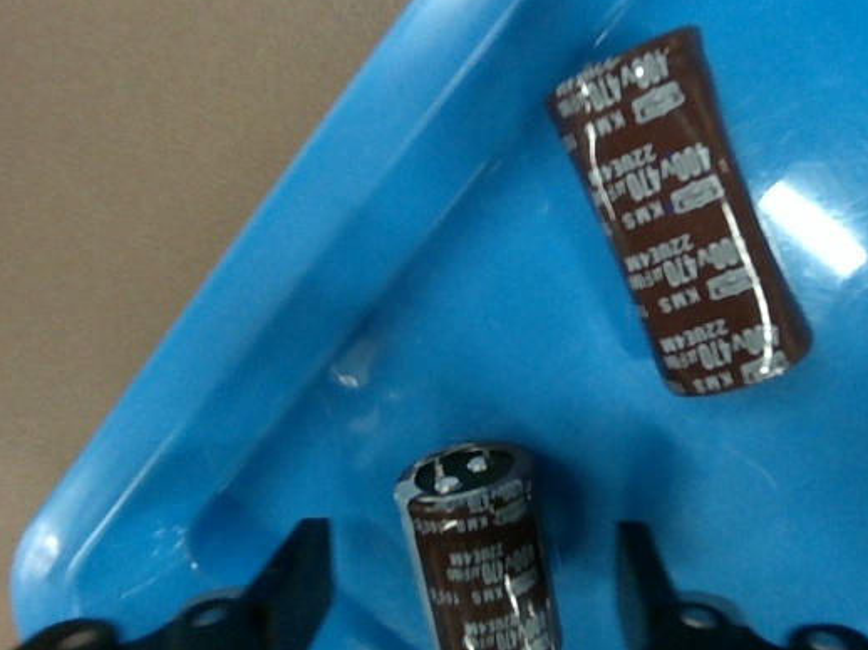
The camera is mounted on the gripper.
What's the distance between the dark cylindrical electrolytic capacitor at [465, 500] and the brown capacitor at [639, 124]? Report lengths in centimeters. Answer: The actual distance between the dark cylindrical electrolytic capacitor at [465, 500] and the brown capacitor at [639, 124] is close to 7.6 centimeters.
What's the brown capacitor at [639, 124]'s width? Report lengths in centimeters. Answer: The breadth of the brown capacitor at [639, 124] is about 2.3 centimeters.
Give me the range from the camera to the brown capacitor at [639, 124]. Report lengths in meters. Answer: Looking through the camera, the brown capacitor at [639, 124] is about 0.105 meters away.
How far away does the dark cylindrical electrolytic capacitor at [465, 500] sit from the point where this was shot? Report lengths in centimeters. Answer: The camera sees the dark cylindrical electrolytic capacitor at [465, 500] at a depth of 12.7 centimeters.
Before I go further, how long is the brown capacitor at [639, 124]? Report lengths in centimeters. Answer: The object referred to as the brown capacitor at [639, 124] is roughly 5.9 centimeters long.
